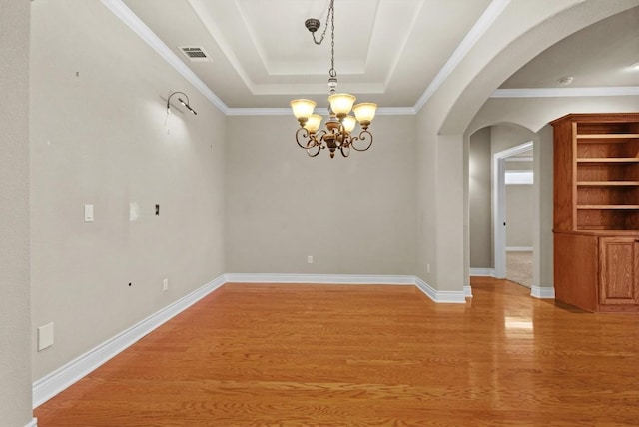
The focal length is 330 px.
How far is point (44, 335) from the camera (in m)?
1.991
